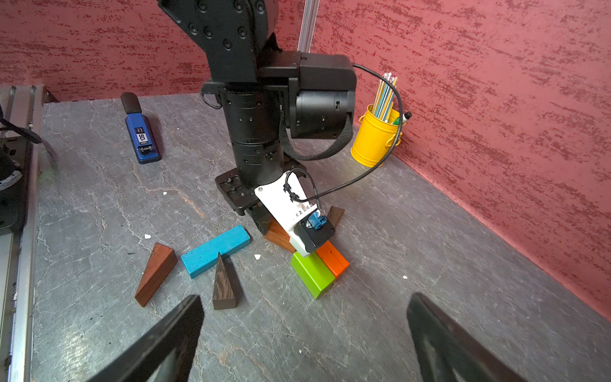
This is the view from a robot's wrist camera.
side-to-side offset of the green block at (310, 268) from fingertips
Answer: 10 mm right
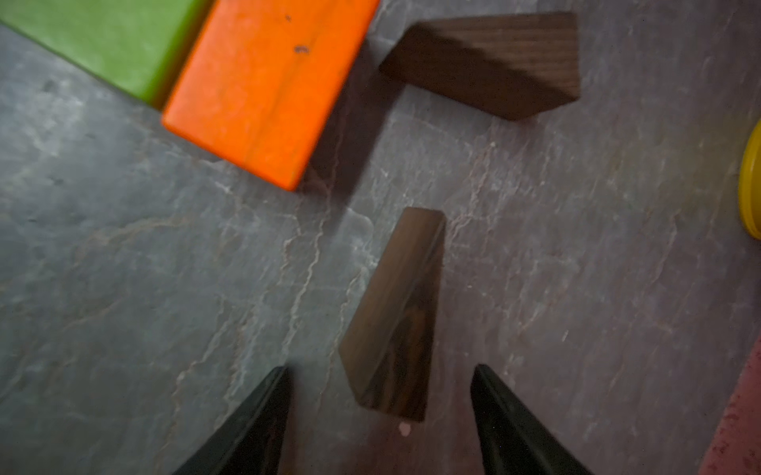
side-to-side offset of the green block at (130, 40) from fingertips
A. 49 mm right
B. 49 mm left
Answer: B
